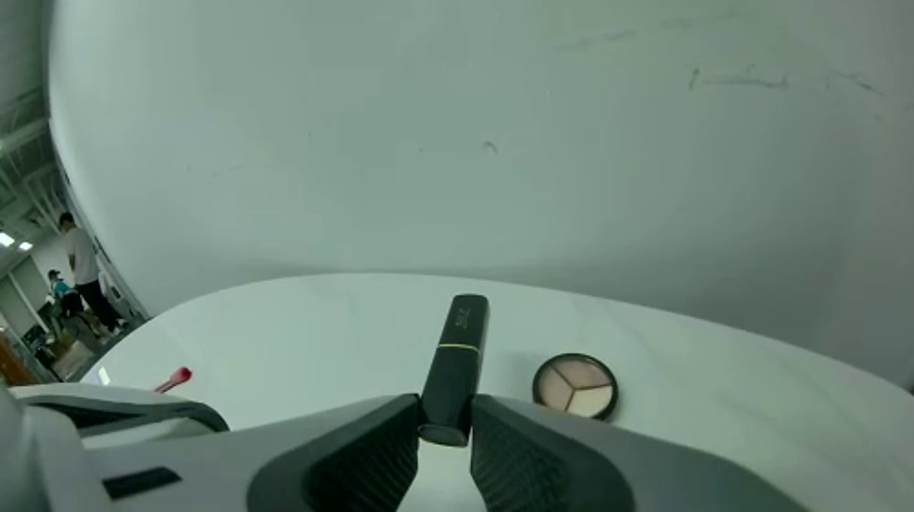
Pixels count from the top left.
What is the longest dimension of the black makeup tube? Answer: Roughly 6.9 cm at its longest.
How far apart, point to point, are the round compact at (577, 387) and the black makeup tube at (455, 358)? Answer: Around 8.4 cm.
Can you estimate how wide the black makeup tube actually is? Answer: 2.1 cm or so.
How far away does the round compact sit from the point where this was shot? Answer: 14.5 cm, roughly.
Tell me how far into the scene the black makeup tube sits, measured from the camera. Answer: Roughly 11.6 cm from the viewpoint.
